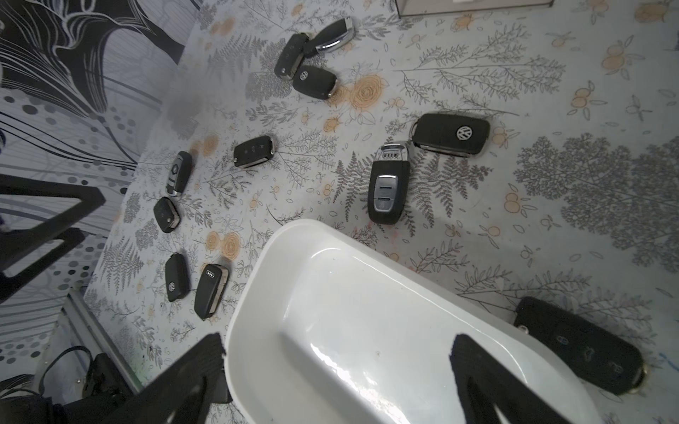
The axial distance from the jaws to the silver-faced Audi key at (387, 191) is 6.3in.
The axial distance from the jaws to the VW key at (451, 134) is 6.5in.
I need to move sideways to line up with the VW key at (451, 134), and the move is 4.2in to the right.
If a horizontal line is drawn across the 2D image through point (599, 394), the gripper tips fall above it.
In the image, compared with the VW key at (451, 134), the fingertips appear lower.
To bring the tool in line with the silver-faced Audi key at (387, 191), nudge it right.
